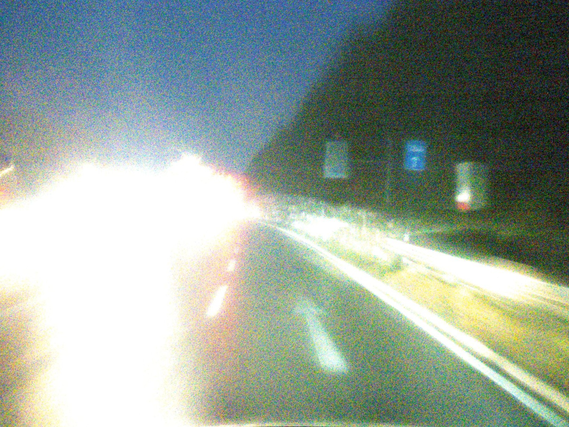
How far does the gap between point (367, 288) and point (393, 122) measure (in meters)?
3.96

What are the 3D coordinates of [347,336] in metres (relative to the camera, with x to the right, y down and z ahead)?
(0.76, 1.41, 6.90)

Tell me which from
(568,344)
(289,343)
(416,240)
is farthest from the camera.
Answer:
(416,240)

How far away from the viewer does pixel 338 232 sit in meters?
25.1

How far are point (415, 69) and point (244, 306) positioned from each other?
22.9 ft

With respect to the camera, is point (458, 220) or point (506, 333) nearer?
point (506, 333)

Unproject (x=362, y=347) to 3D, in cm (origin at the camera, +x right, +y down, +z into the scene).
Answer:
(88, 144, 649)

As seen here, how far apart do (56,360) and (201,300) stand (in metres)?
3.67

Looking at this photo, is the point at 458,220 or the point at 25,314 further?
the point at 458,220

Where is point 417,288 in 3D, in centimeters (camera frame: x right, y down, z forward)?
(221, 119, 953)

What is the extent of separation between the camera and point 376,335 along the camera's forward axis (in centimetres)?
703

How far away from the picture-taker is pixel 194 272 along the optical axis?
44.5 feet

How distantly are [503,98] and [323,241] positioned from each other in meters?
10.6

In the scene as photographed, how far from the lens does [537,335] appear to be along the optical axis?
5303 millimetres

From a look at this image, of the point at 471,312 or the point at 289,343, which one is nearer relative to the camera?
the point at 289,343

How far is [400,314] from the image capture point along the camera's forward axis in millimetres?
8394

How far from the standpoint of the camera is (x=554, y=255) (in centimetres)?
940

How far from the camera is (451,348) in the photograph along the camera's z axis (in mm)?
6484

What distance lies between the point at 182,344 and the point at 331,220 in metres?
19.2

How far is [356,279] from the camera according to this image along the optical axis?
43.5 feet

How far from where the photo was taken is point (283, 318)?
25.8 ft

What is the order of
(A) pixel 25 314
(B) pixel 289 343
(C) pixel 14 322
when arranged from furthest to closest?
1. (A) pixel 25 314
2. (C) pixel 14 322
3. (B) pixel 289 343

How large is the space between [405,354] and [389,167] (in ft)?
24.6
